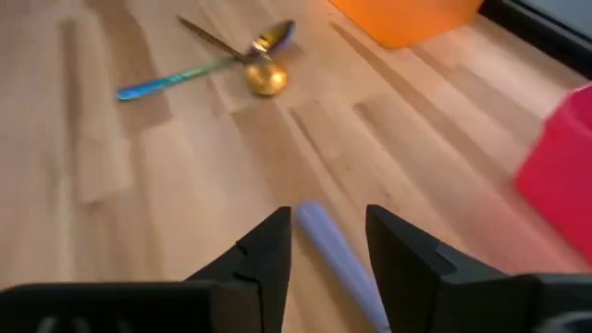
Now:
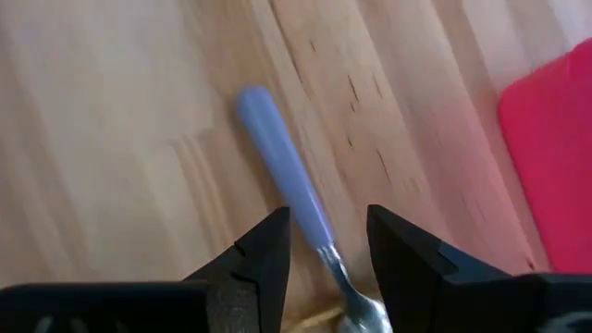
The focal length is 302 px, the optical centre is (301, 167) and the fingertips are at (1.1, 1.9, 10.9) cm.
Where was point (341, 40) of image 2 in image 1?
[370, 162]
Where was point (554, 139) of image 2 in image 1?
[568, 192]
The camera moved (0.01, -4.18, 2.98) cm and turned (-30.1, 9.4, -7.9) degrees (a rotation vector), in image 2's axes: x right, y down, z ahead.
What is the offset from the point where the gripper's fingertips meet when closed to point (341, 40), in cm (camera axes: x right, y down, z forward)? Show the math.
Same point in image 1: (370, 162)
Lens distortion: small
With the camera's turn undone = (370, 162) rotated by (30.1, -9.4, 7.9) degrees = (337, -4)
Shift in y = -4 - 40 = -44 px
Pixels from centre = -4 - 167 = -171 px
Depth = (focal length * move down - pixels from centre * move ahead) / shift = (302 * (-4.18) - (-171) * 2.98) / (-44) = (-1262.36 - (-509.58)) / (-44) = -752.78 / (-44) = 17.1 cm
Right of the camera = (x - centre x) * depth / focal length = (341 - 301) * 17.1 / 302 = 2.3 cm
Down from the camera = (y - centre y) * depth / focal length = (40 - 167) * 17.1 / 302 = -7.2 cm
Offset = (right, down, depth) - fingertips = (2.3, -7.2, 17.1) - (1.1, 1.9, 10.9) = (1.2, -9.1, 6.2) cm
Between the fingers? no
